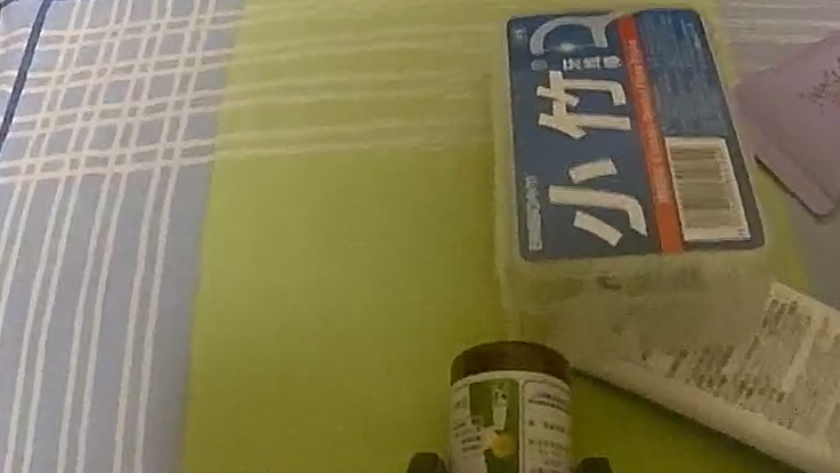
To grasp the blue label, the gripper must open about 4.8cm.
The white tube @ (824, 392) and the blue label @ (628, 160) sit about 6.6cm from each other.
